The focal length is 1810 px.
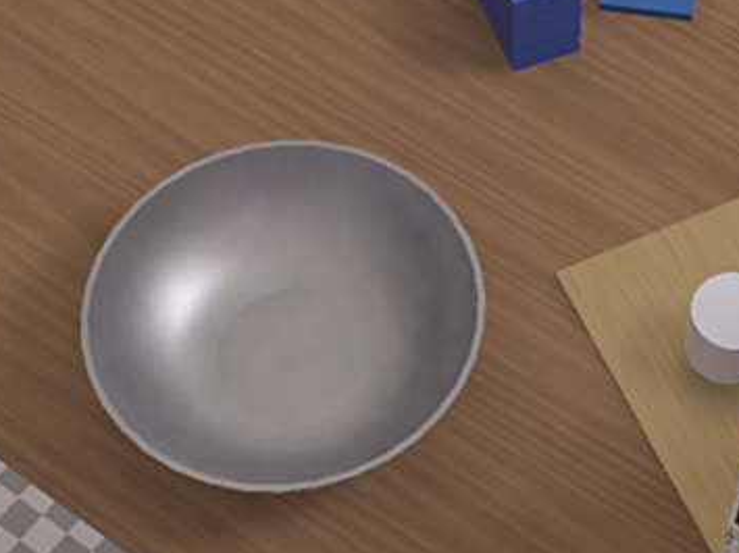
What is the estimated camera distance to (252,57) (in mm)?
937

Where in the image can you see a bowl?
(284, 317)

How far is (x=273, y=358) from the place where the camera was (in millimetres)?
841

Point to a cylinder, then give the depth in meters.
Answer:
[731, 327], 0.797 meters

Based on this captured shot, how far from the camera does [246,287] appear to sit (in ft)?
2.823

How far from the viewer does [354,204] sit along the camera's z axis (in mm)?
855

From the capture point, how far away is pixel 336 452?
31.77 inches

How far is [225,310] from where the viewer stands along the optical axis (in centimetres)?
85.5

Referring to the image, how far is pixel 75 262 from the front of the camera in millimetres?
880

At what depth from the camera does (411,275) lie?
0.844m
